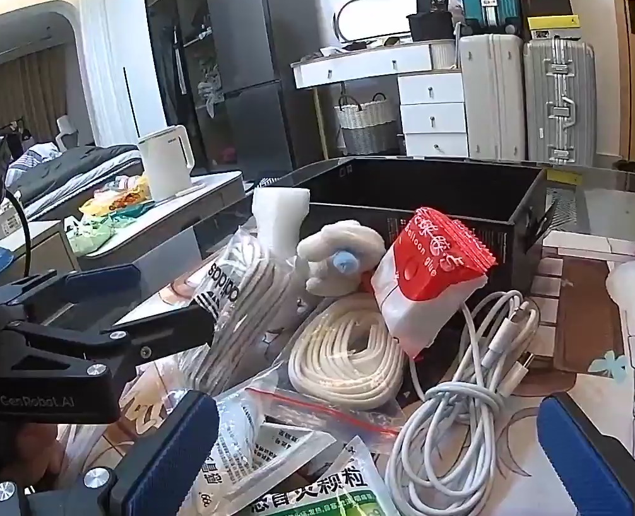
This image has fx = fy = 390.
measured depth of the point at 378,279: 7.9 inches.
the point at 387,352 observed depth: 7.6 inches.
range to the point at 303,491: 5.1 inches.
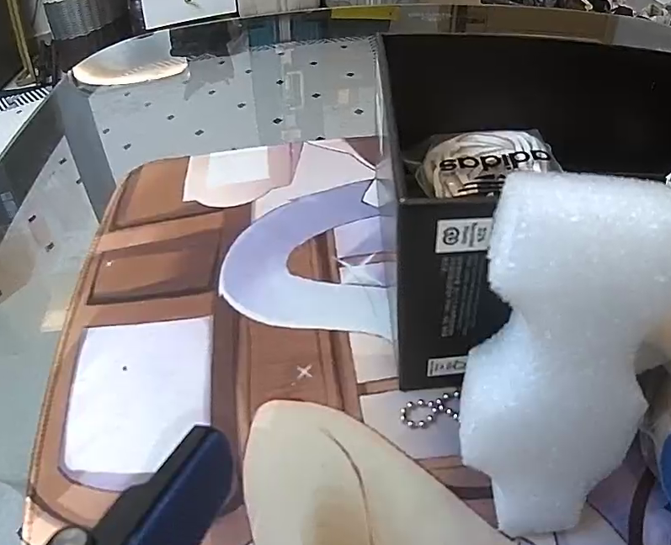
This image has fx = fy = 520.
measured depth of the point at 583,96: 8.0 inches.
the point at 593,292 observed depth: 3.0 inches.
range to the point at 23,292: 8.5 inches.
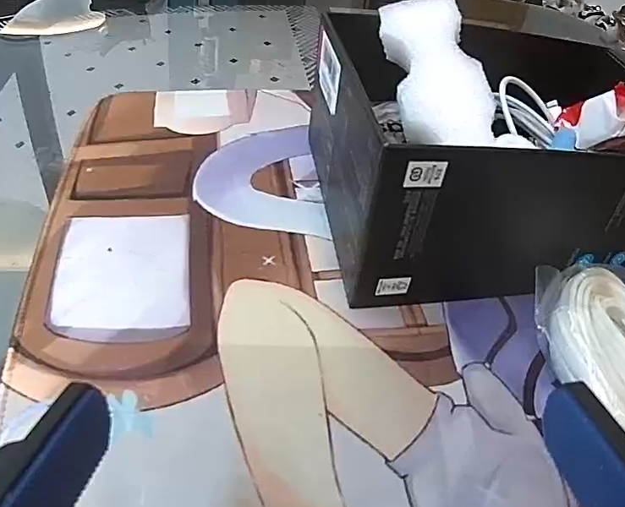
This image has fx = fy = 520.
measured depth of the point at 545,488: 5.9 inches.
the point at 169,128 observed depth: 10.9 inches.
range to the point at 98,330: 7.1 inches.
